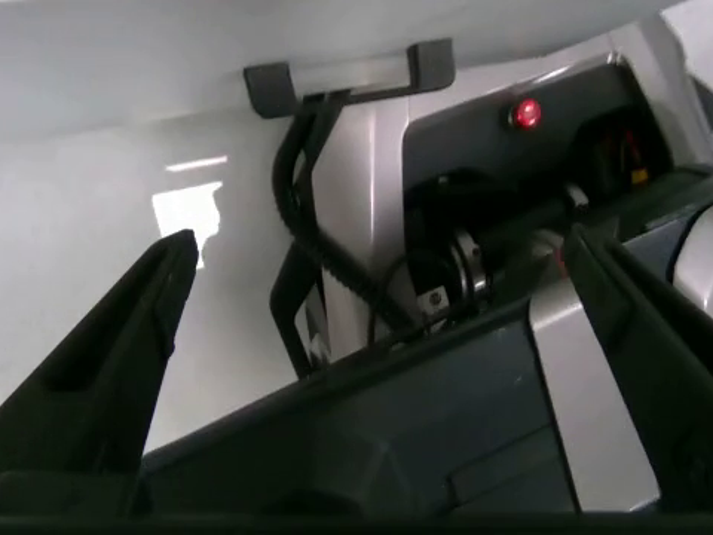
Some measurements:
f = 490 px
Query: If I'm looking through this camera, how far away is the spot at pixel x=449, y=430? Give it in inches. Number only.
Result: 8.8
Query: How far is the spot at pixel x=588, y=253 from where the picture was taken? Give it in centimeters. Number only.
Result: 11.7
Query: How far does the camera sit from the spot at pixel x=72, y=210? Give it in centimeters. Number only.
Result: 54.6
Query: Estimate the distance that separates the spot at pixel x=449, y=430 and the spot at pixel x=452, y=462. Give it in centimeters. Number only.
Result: 1.7
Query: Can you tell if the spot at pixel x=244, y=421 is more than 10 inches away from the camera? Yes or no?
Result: No.
